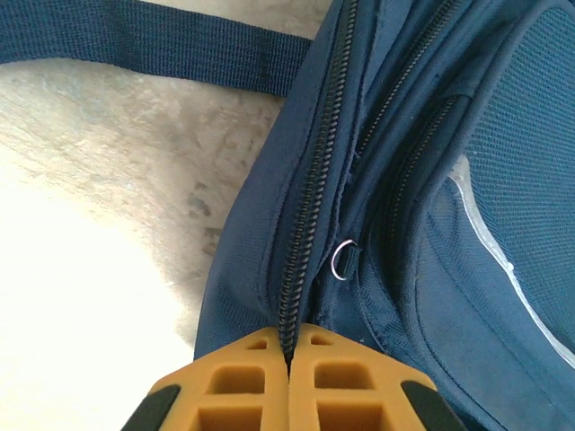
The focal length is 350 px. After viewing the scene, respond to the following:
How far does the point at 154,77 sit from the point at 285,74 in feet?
0.180

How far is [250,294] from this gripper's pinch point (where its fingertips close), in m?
0.016

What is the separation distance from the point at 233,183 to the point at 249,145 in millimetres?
19

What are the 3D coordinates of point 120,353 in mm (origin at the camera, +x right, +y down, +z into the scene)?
(-75, 65, 161)

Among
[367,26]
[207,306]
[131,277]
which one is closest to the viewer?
[367,26]

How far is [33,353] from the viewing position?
143mm

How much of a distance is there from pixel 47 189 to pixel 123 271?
44 millimetres

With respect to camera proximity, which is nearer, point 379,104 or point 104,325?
point 379,104

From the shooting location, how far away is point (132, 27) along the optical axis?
125 mm

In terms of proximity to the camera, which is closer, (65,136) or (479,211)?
(65,136)

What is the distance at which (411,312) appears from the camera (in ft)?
0.499

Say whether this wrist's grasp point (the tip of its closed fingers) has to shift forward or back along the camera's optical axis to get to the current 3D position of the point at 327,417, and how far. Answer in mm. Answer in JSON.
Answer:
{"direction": "back", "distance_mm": 35}

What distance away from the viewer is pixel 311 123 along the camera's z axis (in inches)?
3.31

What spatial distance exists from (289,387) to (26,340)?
133mm

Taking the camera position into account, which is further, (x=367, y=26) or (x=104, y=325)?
(x=104, y=325)

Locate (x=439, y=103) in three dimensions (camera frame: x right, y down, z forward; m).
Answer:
(0.057, -0.040, 0.126)

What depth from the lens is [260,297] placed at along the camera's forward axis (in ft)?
0.311

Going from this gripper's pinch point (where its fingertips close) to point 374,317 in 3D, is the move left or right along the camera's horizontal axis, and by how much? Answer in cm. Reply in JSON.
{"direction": "right", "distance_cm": 3.8}

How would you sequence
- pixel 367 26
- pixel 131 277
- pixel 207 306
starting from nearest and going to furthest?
pixel 367 26 < pixel 207 306 < pixel 131 277

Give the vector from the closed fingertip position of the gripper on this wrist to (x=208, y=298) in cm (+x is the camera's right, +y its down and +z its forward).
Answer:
(-2.6, -0.6, 2.2)

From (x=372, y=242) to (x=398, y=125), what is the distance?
0.154 feet

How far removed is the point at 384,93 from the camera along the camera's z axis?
0.117 m

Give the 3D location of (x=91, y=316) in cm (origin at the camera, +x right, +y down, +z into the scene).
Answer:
(-8.3, 4.4, 15.0)

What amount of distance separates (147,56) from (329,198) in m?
0.096

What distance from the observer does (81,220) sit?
137mm

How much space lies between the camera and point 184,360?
0.584 ft

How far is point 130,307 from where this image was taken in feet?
0.514
